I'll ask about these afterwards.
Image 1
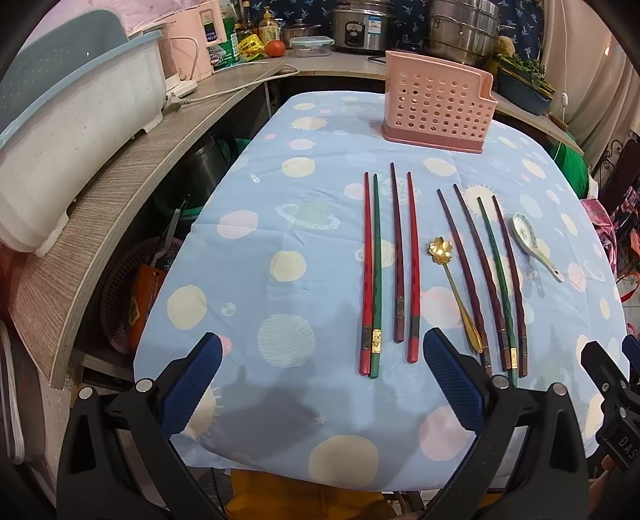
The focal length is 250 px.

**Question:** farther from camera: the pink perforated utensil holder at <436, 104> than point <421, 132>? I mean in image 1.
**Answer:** no

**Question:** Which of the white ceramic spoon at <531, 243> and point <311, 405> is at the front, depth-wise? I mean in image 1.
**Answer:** point <311, 405>

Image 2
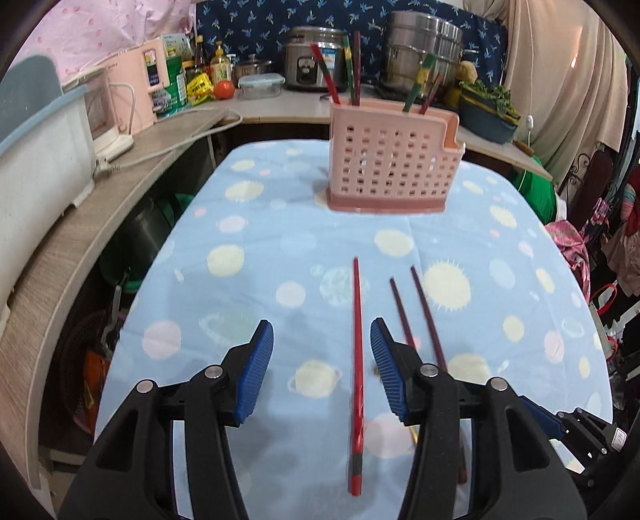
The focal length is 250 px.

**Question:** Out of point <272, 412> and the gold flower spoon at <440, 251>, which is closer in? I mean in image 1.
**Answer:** point <272, 412>

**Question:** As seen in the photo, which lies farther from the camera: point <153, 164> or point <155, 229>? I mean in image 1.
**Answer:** point <155, 229>

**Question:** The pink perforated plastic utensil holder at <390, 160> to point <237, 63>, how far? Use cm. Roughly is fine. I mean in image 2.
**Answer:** 108

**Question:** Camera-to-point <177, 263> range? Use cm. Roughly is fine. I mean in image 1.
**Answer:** 24

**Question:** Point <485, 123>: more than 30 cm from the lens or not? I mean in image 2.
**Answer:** yes

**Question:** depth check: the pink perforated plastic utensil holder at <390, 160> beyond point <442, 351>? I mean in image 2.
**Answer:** yes

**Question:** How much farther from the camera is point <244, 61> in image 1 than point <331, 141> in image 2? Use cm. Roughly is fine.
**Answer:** 34

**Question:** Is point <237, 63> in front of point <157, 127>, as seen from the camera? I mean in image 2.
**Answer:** no

